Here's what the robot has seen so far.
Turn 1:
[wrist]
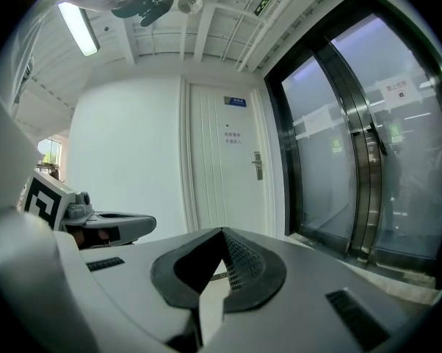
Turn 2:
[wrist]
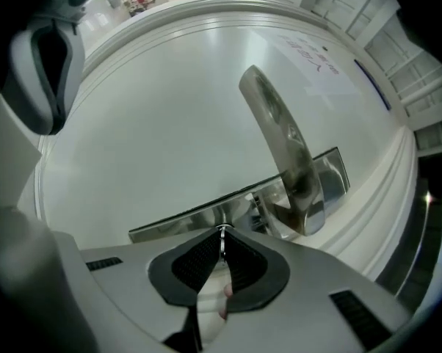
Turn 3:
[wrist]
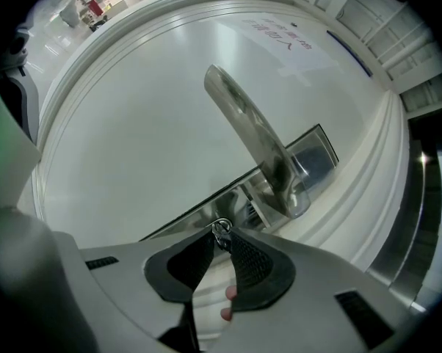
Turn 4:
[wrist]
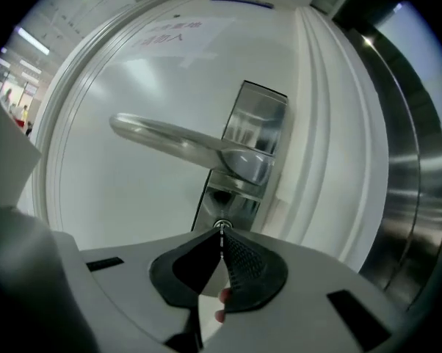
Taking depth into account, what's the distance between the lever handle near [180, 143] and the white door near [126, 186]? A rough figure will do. Taking depth into account, the lever handle near [180, 143] and the white door near [126, 186] are 5 inches apart.
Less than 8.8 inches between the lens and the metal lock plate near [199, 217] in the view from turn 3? Yes
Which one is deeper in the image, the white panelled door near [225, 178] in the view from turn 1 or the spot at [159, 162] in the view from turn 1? Ranking the spot at [159, 162] in the view from turn 1 and the white panelled door near [225, 178] in the view from turn 1 by depth, the farther comes out as the white panelled door near [225, 178] in the view from turn 1.
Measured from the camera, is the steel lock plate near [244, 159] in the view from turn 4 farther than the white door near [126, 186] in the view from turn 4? No
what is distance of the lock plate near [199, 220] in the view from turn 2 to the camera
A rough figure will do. The camera is separated from the lock plate near [199, 220] in the view from turn 2 by 5 inches.
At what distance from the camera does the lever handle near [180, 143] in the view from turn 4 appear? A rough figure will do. The camera sees the lever handle near [180, 143] in the view from turn 4 at a depth of 3 inches.
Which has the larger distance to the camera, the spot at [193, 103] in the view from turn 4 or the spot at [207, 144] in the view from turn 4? Given the spot at [193, 103] in the view from turn 4 and the spot at [207, 144] in the view from turn 4, the farther one from the lens is the spot at [193, 103] in the view from turn 4.
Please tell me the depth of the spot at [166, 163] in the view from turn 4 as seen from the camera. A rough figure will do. The spot at [166, 163] in the view from turn 4 lies at roughly 5 inches from the camera.
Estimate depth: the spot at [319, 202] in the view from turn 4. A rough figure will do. Relative to the camera, the spot at [319, 202] in the view from turn 4 sits at a depth of 4 inches.
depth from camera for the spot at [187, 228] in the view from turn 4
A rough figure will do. By my estimate, the spot at [187, 228] in the view from turn 4 is 5 inches from the camera.
